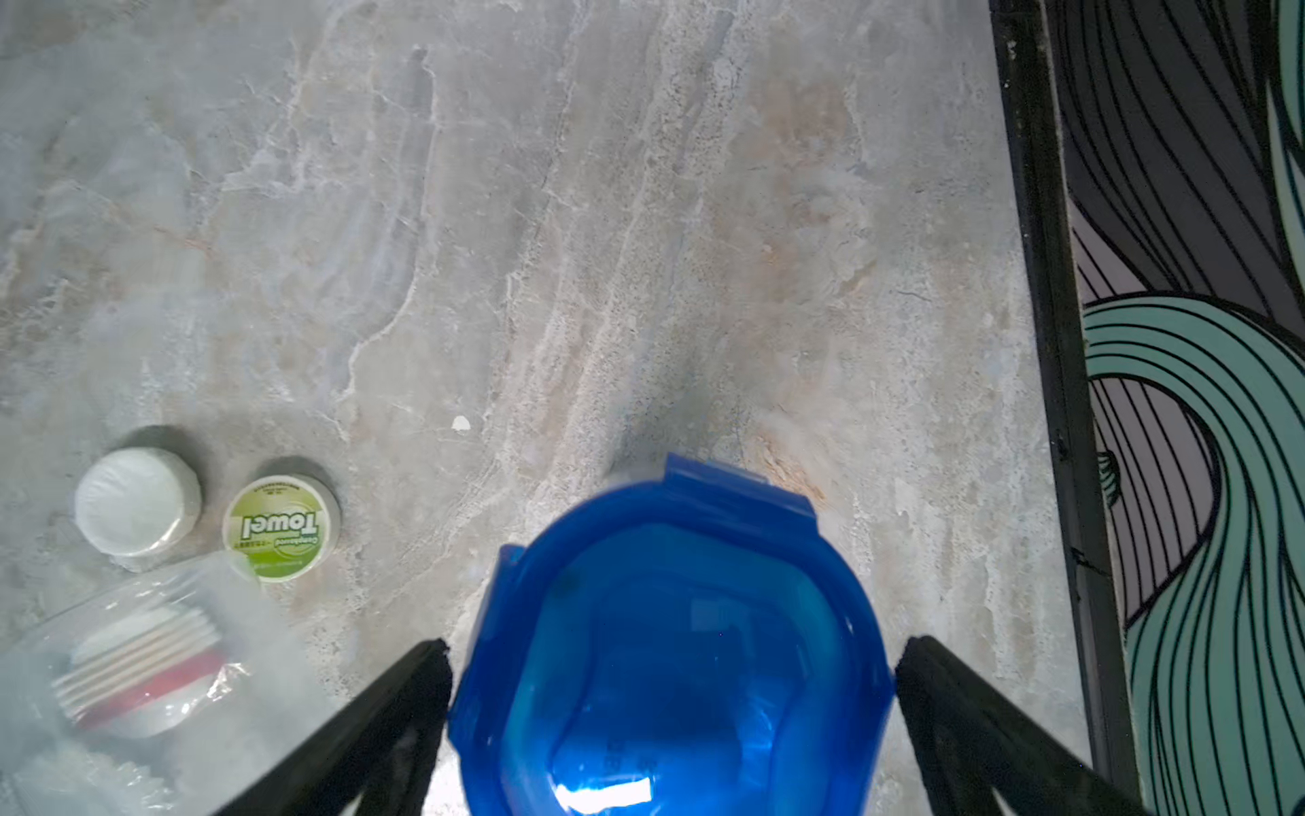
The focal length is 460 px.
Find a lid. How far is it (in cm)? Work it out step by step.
Pixel: (677, 678)
Endpoints: (477, 636), (879, 636)
Size in pixels = 879 − 477 = 402 px
Real size ≈ 8.6 cm
Distance = focal length × real size ÷ size in pixels = 460 × 8.6 ÷ 402 = 9.8 cm
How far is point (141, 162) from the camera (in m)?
0.220
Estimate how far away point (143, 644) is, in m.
0.215
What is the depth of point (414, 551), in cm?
22.9
